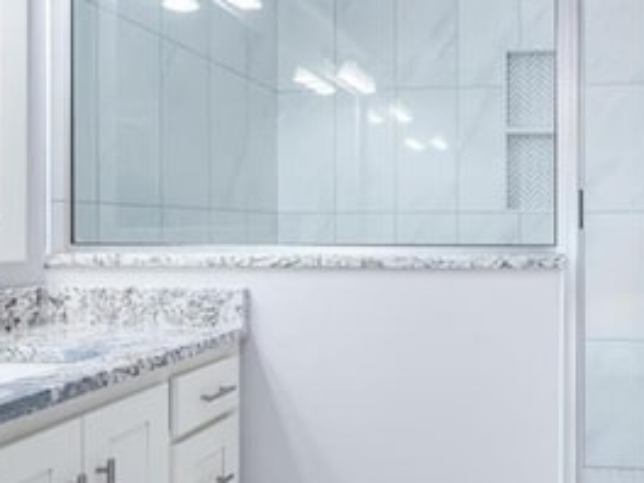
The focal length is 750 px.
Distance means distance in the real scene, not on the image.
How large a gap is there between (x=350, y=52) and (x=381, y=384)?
1138 millimetres

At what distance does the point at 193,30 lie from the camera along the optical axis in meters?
2.63

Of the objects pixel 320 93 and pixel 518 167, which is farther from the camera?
pixel 320 93

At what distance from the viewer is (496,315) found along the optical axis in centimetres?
178

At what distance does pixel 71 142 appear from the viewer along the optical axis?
2274 millimetres

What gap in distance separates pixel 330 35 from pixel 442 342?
1.20m

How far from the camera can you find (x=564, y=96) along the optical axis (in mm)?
1790

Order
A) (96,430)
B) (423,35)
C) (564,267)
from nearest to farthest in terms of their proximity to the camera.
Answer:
(96,430) < (564,267) < (423,35)

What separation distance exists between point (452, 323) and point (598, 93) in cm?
163

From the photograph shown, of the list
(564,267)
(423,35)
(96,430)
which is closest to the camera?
(96,430)

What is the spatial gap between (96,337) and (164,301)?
22cm

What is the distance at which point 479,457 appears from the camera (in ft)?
5.91

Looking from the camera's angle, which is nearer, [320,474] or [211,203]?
[320,474]

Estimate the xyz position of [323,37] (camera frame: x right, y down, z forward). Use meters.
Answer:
(0.02, -0.68, 2.56)

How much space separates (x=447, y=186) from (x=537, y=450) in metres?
0.75

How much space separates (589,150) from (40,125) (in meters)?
2.01

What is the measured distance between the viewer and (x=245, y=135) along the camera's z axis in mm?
2704

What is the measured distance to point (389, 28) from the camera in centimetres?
239

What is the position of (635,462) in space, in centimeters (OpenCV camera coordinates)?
(131, 93, 296)

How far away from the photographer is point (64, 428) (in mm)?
1378

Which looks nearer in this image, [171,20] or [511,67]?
[511,67]

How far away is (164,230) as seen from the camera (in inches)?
95.0

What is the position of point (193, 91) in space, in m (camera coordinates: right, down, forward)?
(-0.40, -0.50, 2.65)
